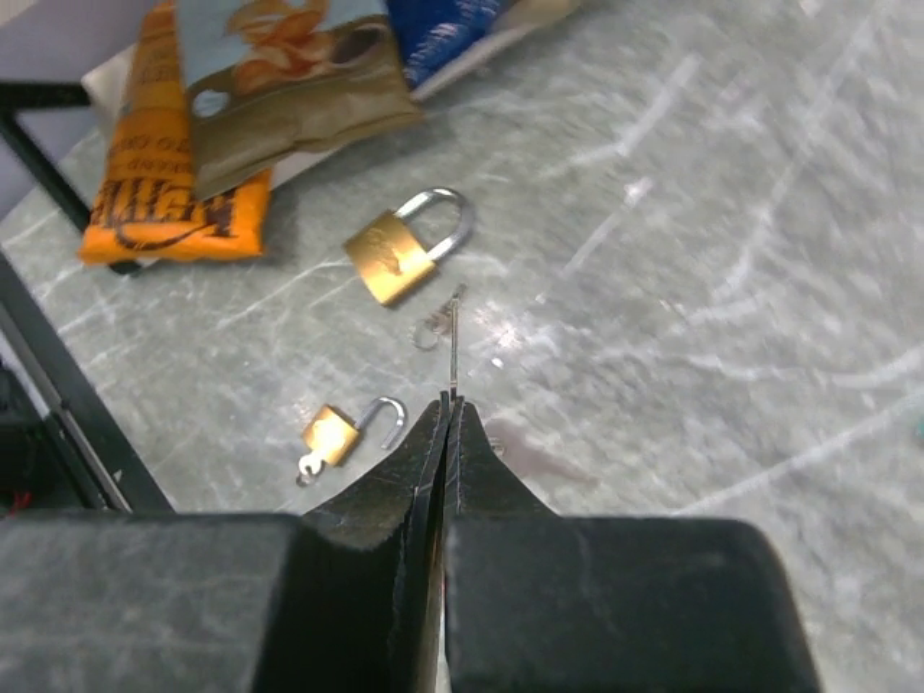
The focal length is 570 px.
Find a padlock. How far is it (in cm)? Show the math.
Pixel: (390, 259)
Endpoints: (361, 278), (465, 197)
Size in pixels = √((465 − 361)² + (278 − 197)²) = 132 px
Actual size ≈ 10.3 cm
Depth = focal length × actual size / size in pixels = 570 × 10.3 / 132 = 44.5 cm
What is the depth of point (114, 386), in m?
0.491
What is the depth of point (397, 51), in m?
0.441
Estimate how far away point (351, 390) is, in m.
0.429
